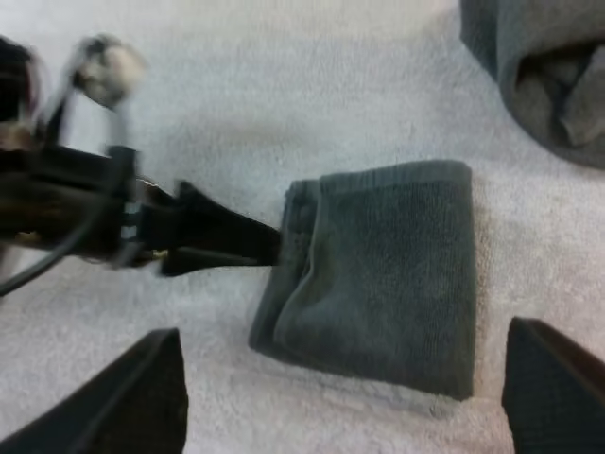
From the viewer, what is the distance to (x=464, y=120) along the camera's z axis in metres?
0.443

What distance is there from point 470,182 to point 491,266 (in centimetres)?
6.0

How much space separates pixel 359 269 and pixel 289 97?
0.182 metres

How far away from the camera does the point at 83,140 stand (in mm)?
547

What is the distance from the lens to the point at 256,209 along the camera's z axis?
46.5 cm

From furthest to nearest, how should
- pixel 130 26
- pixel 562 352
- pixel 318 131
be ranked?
1. pixel 130 26
2. pixel 318 131
3. pixel 562 352

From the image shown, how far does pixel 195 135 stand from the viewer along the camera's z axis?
0.512 meters

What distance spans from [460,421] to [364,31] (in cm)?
32.8

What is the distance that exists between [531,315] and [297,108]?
0.824ft

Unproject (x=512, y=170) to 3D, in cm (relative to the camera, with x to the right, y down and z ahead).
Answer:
(14.7, -4.7, 41.7)

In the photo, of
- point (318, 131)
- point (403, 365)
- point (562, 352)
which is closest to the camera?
point (562, 352)

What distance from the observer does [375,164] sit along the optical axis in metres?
0.450

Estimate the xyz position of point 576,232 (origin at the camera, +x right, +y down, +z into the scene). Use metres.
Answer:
(0.179, -0.002, 0.388)

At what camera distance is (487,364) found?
37.1cm

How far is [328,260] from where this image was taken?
0.413 metres

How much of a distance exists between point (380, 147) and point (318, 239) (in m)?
0.094

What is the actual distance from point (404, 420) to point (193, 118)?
0.315m

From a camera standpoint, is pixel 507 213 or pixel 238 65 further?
pixel 238 65

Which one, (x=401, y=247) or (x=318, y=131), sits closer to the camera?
(x=401, y=247)

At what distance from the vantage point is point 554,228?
39.3 cm

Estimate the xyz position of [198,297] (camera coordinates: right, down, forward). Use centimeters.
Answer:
(-8.6, 4.8, 44.8)

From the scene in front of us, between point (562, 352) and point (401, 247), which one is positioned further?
point (401, 247)

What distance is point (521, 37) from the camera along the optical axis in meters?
0.375
